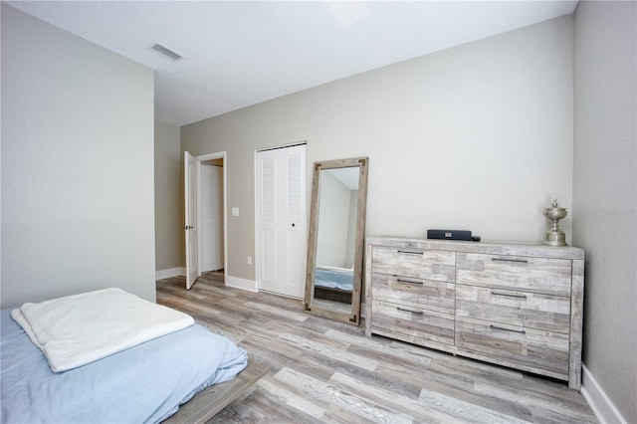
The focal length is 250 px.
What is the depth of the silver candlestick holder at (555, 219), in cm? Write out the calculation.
Edges: (556, 198), (556, 246)
Physical size ≈ 35.9 cm
Apparent size = 246 - 198 = 48 px
Distance = focal length * physical size / apparent size = 250 * 35.9 / 48 = 187.0 cm
